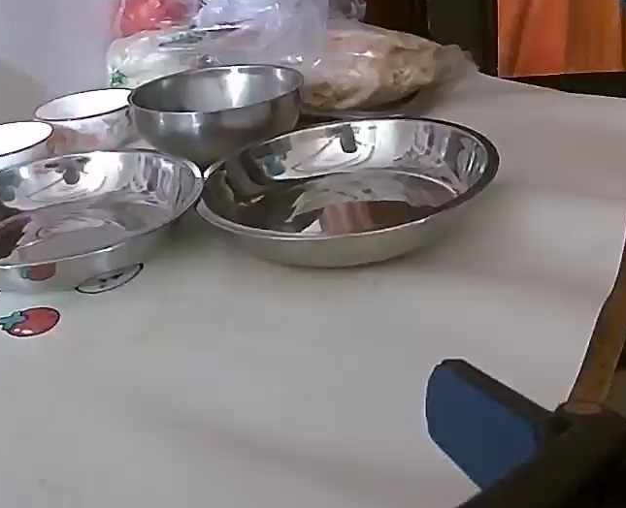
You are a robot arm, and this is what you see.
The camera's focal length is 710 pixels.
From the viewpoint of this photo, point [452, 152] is 41.6 centimeters away.
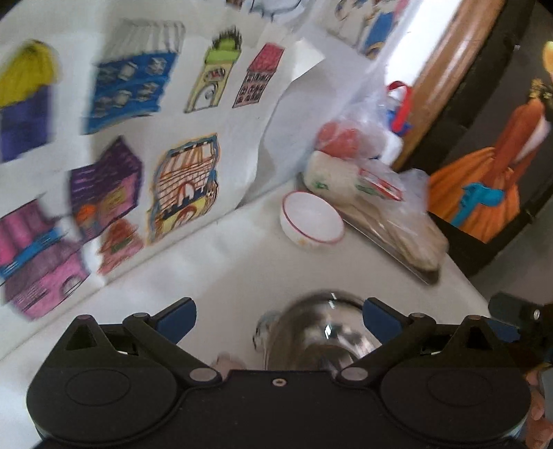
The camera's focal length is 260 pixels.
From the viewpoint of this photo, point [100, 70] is 8.2 centimeters away.
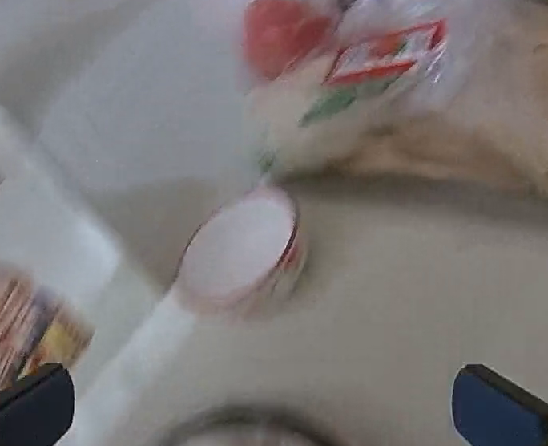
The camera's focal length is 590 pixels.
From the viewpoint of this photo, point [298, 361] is 33.4 centimeters away.
